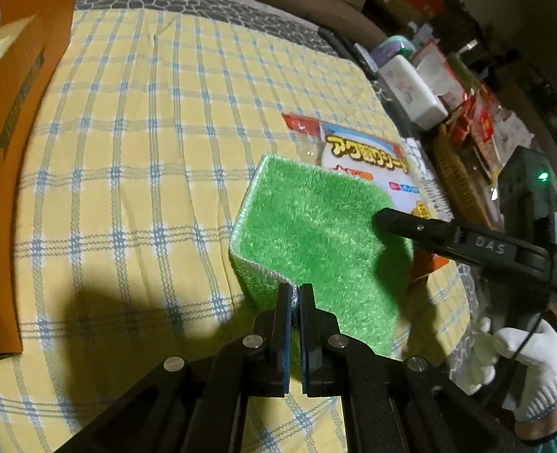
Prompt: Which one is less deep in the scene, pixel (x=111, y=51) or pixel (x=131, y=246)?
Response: pixel (x=131, y=246)

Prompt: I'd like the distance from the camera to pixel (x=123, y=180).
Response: about 5.7 in

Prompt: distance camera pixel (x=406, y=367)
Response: about 2.4 in

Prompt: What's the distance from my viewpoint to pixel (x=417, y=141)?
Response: about 18.4 in

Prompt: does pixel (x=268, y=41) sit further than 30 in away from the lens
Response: no

